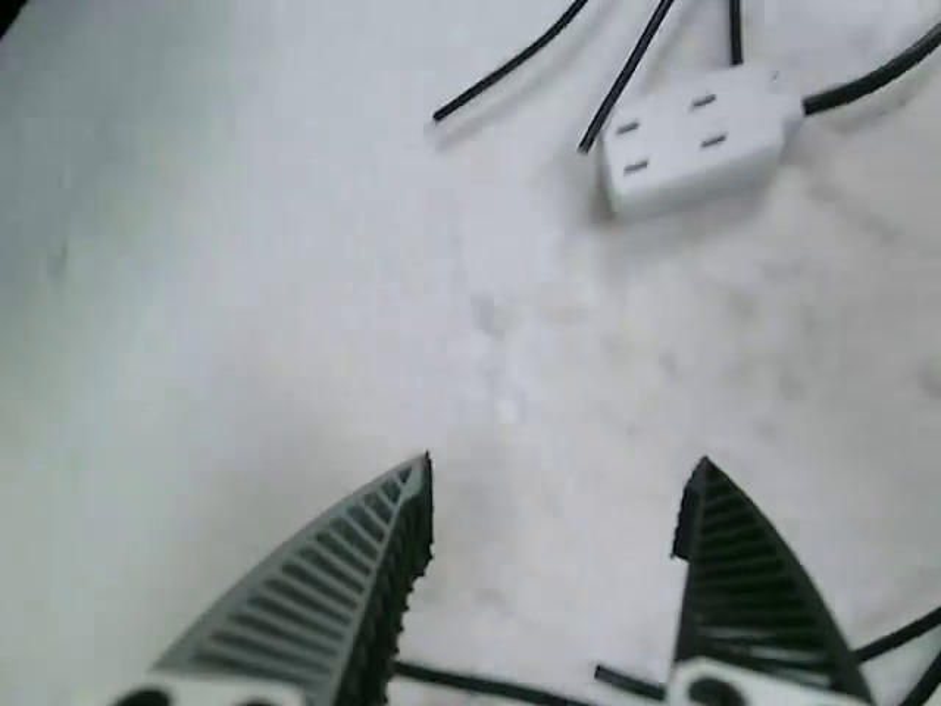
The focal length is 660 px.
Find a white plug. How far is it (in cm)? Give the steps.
Position in the image: (700, 138)
Opposite edges: (604, 170), (802, 105)
Apparent size = sqrt((802 - 604)**2 + (170 - 105)**2) = 208 px
Real size ~ 5.8 cm
Distance = focal length * real size / apparent size = 660 * 5.8 / 208 = 18.4 cm
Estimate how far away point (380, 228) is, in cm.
24.9
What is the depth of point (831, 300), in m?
0.19
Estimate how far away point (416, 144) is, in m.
0.24
